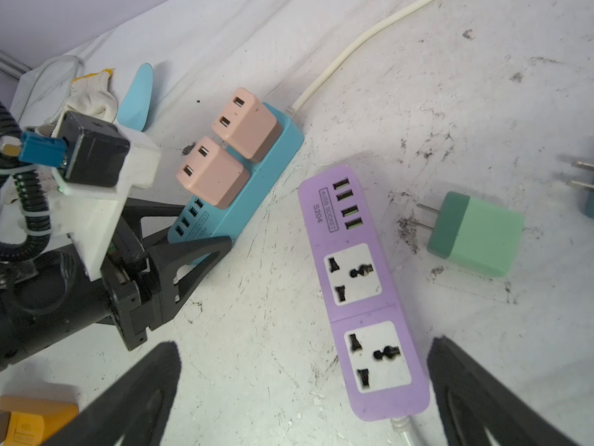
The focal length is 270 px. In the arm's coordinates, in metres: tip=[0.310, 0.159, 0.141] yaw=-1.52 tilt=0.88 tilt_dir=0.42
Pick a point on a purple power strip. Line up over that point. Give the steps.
Purple power strip: pixel (385, 381)
Going straight down, the gripper lands at: (355, 327)
Error right in the picture ~ 0.017 m
Error up in the picture ~ -0.028 m
Picture right, in the arm's axes = (cos(yaw), sin(yaw)) = (cos(-1.52), sin(-1.52)) = (0.051, -0.999)
Picture up, in the arm's axes = (-sin(yaw), cos(yaw)) = (0.999, 0.051)
Move = error right * picture right + error up * picture up = 0.017 * (0.051, -0.999) + (-0.028) * (0.999, 0.051) = (-0.027, -0.018) m
New position = tip + move = (0.310, 0.159) + (-0.027, -0.018) = (0.283, 0.141) m
Length of the move = sqrt((-0.027)**2 + (-0.018)**2) = 0.032 m
Lined up before the move (within 0.02 m)? 0.032 >= 0.02, so no
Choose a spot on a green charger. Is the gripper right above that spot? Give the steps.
Green charger: pixel (477, 229)
Going straight down, the gripper lands at: (355, 327)
Error right in the picture ~ 0.082 m
Error up in the picture ~ 0.055 m
Picture right, in the arm's axes = (cos(yaw), sin(yaw)) = (cos(-1.52), sin(-1.52)) = (0.051, -0.999)
Picture up, in the arm's axes = (-sin(yaw), cos(yaw)) = (0.999, 0.051)
Move = error right * picture right + error up * picture up = 0.082 * (0.051, -0.999) + 0.055 * (0.999, 0.051) = (0.059, -0.079) m
New position = tip + move = (0.310, 0.159) + (0.059, -0.079) = (0.369, 0.080) m
Length of the move = sqrt(0.059**2 + (-0.079)**2) = 0.099 m
Lined up (within 0.02 m)? 0.099 >= 0.02, so no
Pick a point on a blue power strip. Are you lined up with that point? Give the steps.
Blue power strip: pixel (204, 221)
Going straight down, the gripper lands at: (355, 327)
Error right in the picture ~ -0.134 m
Error up in the picture ~ 0.082 m
Picture right, in the arm's axes = (cos(yaw), sin(yaw)) = (cos(-1.52), sin(-1.52)) = (0.051, -0.999)
Picture up, in the arm's axes = (-sin(yaw), cos(yaw)) = (0.999, 0.051)
Move = error right * picture right + error up * picture up = -0.134 * (0.051, -0.999) + 0.082 * (0.999, 0.051) = (0.075, 0.138) m
New position = tip + move = (0.310, 0.159) + (0.075, 0.138) = (0.385, 0.297) m
Length of the move = sqrt(0.075**2 + 0.138**2) = 0.157 m
Lined up (within 0.02 m)? 0.157 >= 0.02, so no
